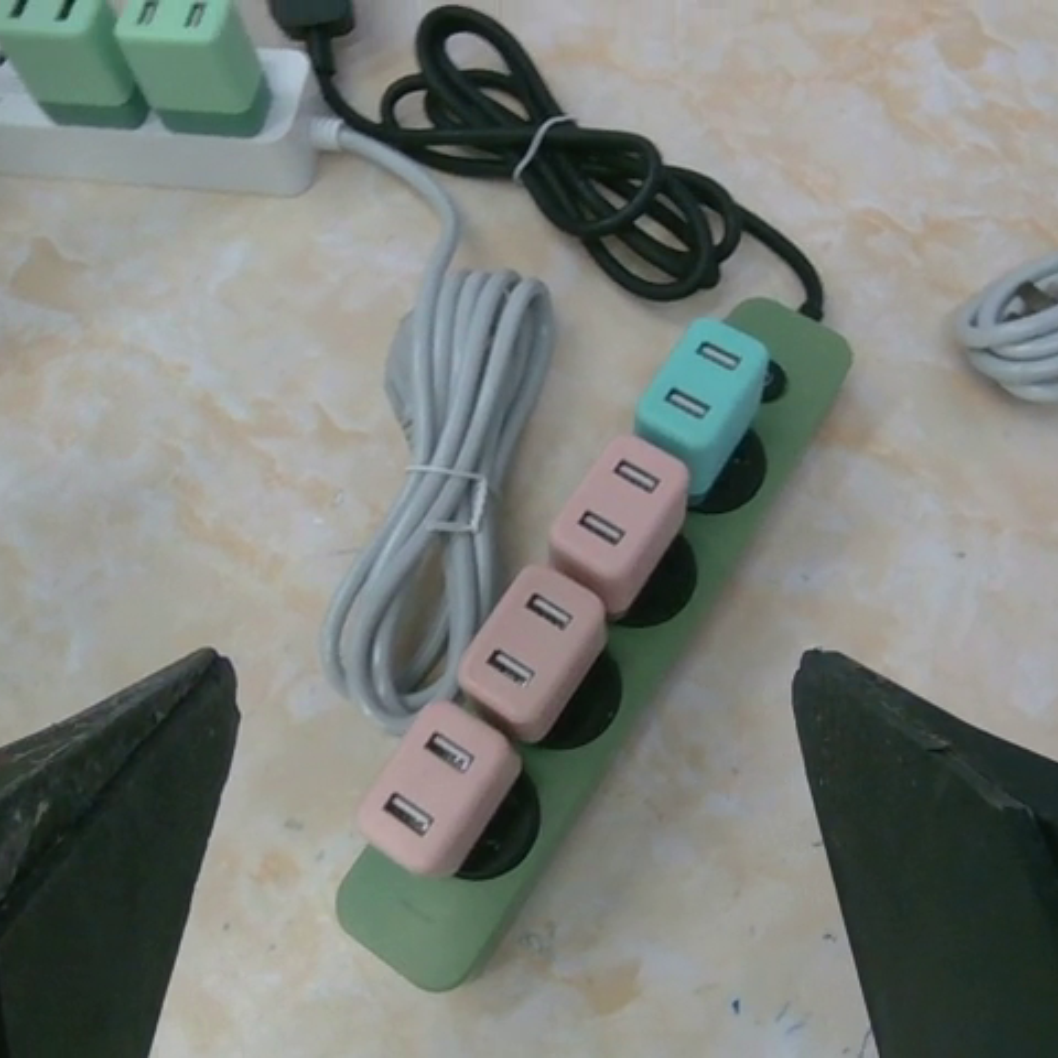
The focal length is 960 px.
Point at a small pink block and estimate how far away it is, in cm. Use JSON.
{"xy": [613, 530], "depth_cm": 26.0}
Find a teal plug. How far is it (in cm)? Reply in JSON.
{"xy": [699, 406], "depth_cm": 27.2}
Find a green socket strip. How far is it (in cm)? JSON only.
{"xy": [433, 924], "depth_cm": 27.2}
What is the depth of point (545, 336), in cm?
35.5
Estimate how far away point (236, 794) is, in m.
0.32
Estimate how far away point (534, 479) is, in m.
0.35
